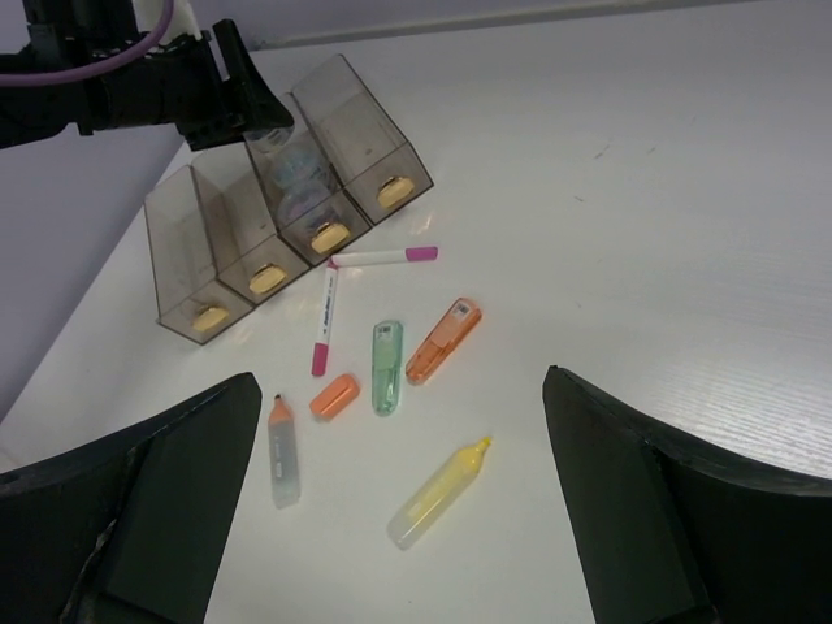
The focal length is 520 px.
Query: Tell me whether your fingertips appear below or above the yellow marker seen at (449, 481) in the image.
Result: above
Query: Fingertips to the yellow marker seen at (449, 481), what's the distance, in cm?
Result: 25.6
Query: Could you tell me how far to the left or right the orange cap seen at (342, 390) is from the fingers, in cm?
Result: left: 6.1
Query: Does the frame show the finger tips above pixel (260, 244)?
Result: no
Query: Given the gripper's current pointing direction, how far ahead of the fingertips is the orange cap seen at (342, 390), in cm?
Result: 16.0
